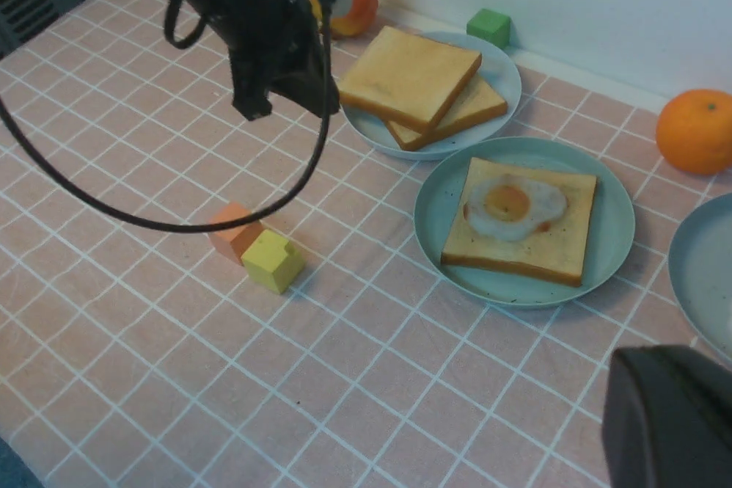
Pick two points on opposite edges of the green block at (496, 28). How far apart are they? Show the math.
Actual size ≈ 4.8 cm
Opposite edges: (472, 17), (511, 35)
Size in pixels = √((511 − 472)² + (35 − 17)²) = 43 px
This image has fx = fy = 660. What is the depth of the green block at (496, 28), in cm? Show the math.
Depth = focal length × actual size ÷ size in pixels = 660 × 4.8 ÷ 43 = 73.7 cm
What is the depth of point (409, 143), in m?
0.65
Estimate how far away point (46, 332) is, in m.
0.58
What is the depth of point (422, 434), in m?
0.49
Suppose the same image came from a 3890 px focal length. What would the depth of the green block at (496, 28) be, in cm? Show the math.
Depth = focal length × actual size ÷ size in pixels = 3890 × 4.8 ÷ 43 = 434.2 cm
